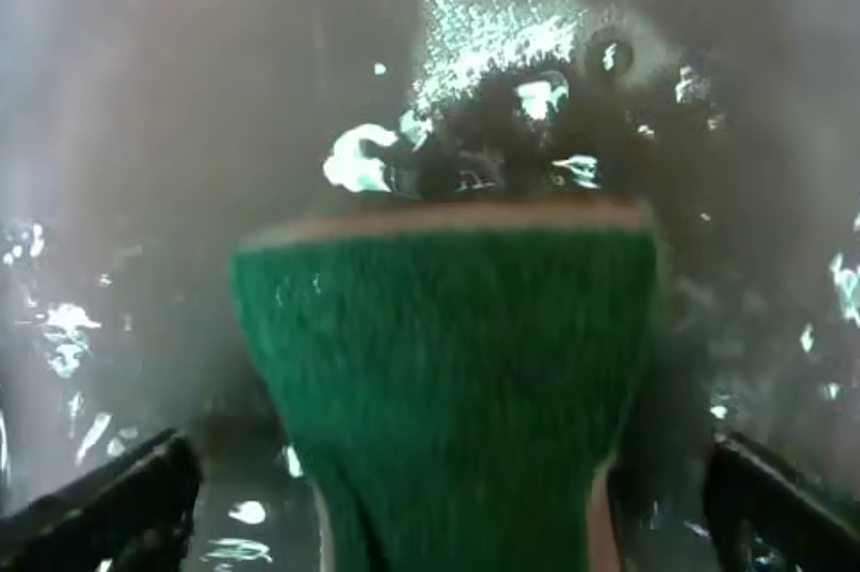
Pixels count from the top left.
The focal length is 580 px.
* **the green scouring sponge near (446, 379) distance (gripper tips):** 1.6 centimetres
